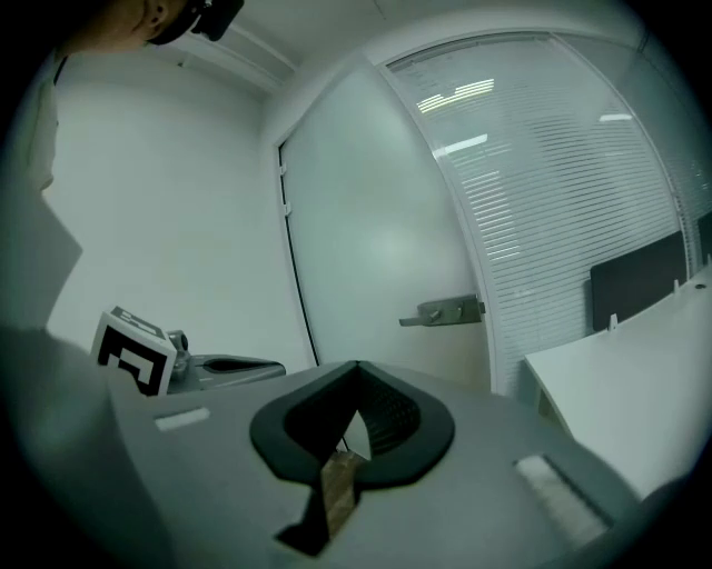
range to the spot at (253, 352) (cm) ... 82.7
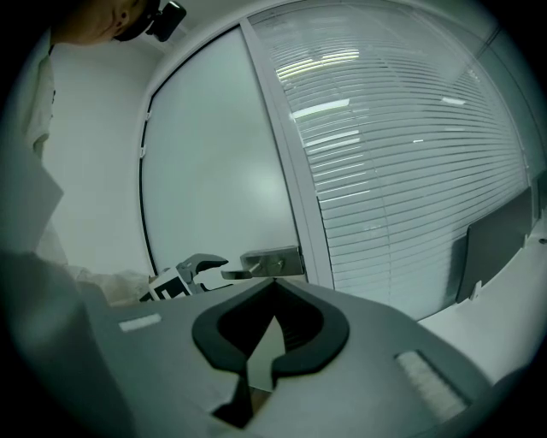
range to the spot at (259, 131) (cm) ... 31.9
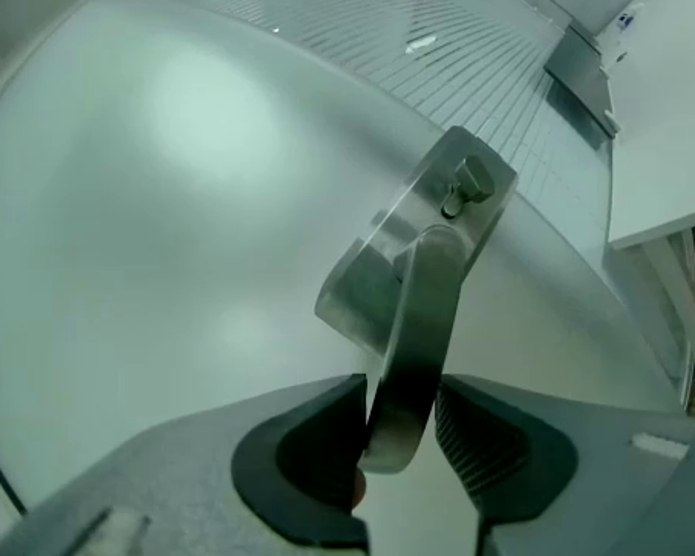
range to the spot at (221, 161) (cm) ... 22.4
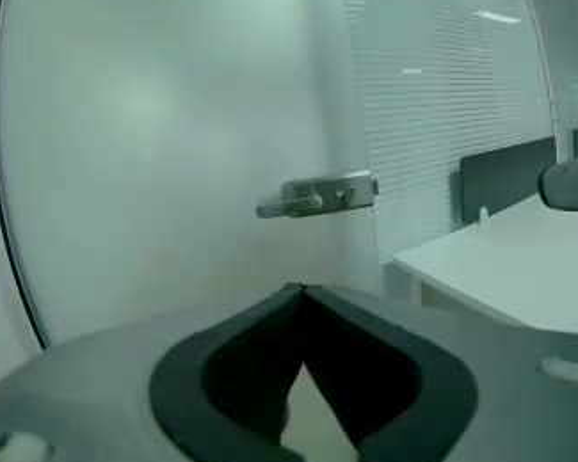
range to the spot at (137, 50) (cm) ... 46.9
